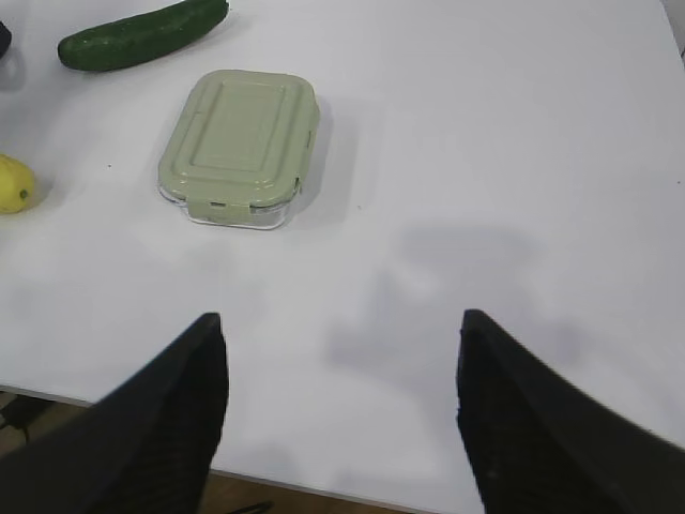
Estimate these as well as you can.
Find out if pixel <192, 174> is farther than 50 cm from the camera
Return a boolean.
false

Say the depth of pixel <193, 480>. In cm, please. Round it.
about 10 cm

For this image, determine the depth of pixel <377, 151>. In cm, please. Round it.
about 47 cm

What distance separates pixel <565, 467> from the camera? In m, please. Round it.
about 0.07 m

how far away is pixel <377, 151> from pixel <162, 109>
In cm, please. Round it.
about 21 cm

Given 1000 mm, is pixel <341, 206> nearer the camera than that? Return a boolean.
true

